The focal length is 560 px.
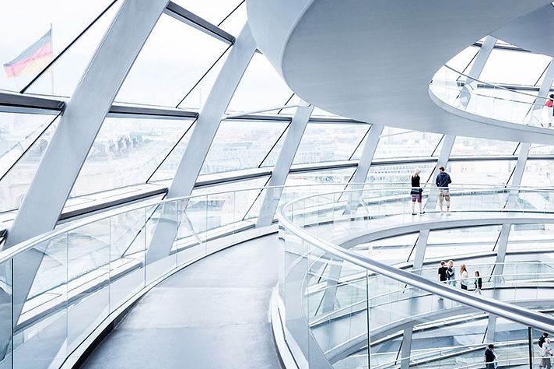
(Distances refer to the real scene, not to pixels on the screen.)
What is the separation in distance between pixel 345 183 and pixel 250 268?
1224cm

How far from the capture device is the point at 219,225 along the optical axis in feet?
41.0

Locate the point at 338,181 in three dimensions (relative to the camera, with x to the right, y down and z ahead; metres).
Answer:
(2.42, -0.12, 21.56)

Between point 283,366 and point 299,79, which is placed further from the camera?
point 299,79

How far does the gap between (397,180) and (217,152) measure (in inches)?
361

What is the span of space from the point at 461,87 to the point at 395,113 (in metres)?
2.45

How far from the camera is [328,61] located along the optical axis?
7174 millimetres

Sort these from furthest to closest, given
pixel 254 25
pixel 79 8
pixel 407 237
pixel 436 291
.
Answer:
1. pixel 407 237
2. pixel 79 8
3. pixel 254 25
4. pixel 436 291

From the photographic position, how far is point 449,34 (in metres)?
5.66

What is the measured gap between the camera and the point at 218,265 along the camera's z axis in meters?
10.1

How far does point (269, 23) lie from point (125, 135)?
6950 mm

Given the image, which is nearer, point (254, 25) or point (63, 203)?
point (254, 25)

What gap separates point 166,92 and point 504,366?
446 inches

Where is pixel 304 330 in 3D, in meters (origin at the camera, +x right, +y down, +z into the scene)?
(0.25, 1.19, 4.76)

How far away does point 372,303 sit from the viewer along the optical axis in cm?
349

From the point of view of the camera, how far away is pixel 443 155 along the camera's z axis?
22830mm

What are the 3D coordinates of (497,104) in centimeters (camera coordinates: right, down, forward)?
(642, -231, 1551)

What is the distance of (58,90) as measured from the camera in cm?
950

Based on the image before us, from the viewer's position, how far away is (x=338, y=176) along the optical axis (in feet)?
70.8

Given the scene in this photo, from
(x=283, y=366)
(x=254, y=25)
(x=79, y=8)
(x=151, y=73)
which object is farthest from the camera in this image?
(x=151, y=73)

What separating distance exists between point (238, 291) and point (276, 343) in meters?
2.49

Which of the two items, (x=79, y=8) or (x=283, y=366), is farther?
(x=79, y=8)

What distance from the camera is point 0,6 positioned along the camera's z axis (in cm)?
753
